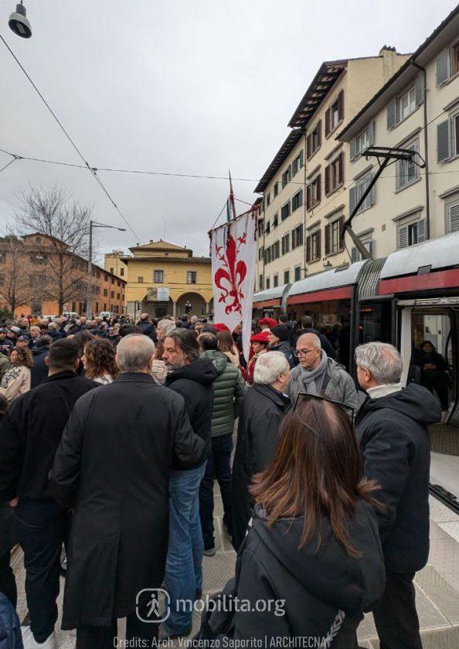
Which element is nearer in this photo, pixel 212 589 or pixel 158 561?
pixel 158 561

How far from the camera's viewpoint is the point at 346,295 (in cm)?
766

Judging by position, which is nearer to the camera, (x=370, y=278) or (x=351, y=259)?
(x=370, y=278)

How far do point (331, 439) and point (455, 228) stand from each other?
47.8ft

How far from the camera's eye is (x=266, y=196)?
3619 centimetres

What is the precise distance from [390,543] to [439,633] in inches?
40.1

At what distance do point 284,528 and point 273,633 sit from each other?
0.28 metres

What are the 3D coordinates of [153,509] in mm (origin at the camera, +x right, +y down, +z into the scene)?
(-406, 986, 1912)

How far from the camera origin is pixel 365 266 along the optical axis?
7461 millimetres

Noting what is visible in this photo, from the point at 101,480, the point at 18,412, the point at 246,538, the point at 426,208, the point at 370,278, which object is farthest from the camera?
the point at 426,208

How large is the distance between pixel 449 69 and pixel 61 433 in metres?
17.1

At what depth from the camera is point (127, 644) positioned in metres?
2.00

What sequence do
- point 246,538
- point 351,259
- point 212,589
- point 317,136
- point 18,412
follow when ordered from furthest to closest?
1. point 317,136
2. point 351,259
3. point 212,589
4. point 18,412
5. point 246,538

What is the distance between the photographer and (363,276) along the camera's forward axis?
7.27 meters

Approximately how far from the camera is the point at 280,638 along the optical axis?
40.0 inches

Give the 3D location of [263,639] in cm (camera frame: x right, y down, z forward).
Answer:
(10, 90, 103)

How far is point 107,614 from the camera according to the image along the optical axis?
1817 mm

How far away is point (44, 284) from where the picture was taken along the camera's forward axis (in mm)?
25812

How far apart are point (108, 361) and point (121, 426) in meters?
1.51

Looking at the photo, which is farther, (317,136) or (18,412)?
(317,136)

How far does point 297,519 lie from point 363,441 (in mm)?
927

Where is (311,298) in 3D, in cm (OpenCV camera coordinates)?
(223, -71, 981)

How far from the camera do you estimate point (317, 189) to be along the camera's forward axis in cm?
2341
